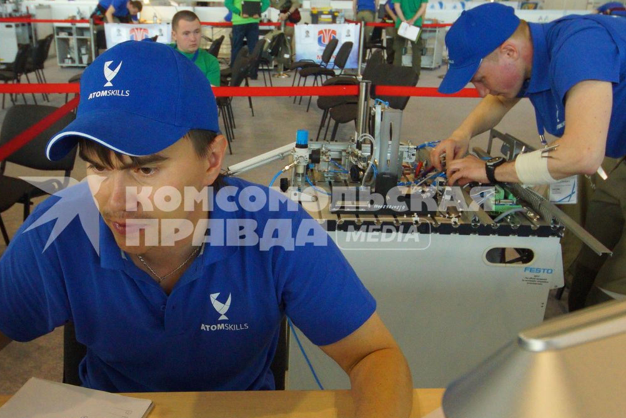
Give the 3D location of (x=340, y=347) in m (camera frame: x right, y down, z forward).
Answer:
(0.05, 0.25, 1.09)

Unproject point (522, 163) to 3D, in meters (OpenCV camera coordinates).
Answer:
(0.58, -0.13, 1.77)

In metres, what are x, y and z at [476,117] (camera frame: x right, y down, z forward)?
(0.56, -0.32, 2.21)

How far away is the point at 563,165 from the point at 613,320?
4.96 ft

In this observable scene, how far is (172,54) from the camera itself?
37.7 inches

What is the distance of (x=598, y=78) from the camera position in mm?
1642

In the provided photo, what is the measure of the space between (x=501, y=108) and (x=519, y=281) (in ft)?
2.11

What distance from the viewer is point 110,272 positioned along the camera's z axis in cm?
104

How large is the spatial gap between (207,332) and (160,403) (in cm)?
15

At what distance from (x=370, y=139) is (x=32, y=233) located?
1.32m

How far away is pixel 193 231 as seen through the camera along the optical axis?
103cm

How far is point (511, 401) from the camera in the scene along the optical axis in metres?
0.25

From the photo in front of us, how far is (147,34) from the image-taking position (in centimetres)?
744

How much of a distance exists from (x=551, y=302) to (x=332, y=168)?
1.47 meters

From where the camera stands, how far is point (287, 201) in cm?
113

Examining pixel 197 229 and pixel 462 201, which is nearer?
pixel 197 229

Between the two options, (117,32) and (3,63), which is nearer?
(117,32)

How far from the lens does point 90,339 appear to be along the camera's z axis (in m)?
1.10

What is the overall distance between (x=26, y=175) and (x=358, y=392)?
13.1 feet

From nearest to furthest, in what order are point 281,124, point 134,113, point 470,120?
1. point 134,113
2. point 470,120
3. point 281,124

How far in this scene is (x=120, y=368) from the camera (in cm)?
114

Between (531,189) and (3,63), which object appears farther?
(3,63)

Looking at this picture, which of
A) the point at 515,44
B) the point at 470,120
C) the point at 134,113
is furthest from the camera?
the point at 470,120
